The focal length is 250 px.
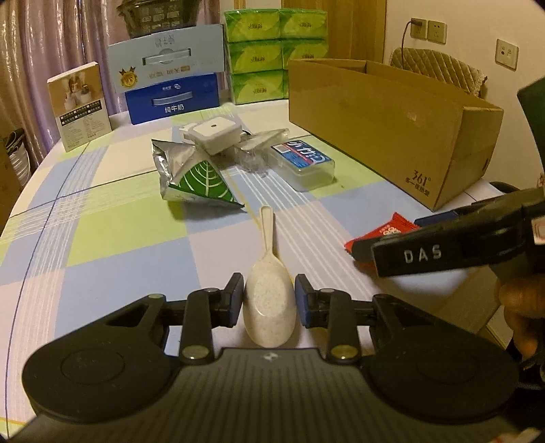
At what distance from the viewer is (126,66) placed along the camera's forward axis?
0.432 m

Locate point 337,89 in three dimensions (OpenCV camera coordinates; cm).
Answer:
(9.7, -18.6, 32.8)

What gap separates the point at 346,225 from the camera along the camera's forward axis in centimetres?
24.8

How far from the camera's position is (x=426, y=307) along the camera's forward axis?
167mm

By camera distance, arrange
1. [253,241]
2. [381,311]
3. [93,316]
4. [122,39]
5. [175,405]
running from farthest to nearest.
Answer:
1. [122,39]
2. [253,241]
3. [93,316]
4. [381,311]
5. [175,405]

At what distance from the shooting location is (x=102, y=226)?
25.6 centimetres

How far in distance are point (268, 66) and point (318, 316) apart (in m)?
0.606

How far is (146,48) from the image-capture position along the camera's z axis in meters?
0.426

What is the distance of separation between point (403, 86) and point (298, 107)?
0.782 ft

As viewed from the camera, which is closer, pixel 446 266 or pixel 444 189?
pixel 446 266

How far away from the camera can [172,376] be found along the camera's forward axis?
50mm

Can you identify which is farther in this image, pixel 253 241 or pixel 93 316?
pixel 253 241

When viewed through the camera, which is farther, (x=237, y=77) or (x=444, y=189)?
(x=237, y=77)

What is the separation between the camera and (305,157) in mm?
300

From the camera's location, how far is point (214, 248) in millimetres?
228

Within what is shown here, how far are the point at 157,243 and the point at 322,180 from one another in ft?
0.656

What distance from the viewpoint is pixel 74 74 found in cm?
36.5

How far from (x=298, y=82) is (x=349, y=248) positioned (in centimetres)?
32.9

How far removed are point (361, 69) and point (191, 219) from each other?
0.489m

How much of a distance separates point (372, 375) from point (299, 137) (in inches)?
16.63

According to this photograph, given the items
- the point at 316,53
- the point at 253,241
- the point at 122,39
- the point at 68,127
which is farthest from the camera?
the point at 122,39

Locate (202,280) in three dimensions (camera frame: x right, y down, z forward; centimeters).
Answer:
(-5.6, 5.2, 20.0)

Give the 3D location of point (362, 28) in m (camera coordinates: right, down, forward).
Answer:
(0.374, -0.766, 0.764)
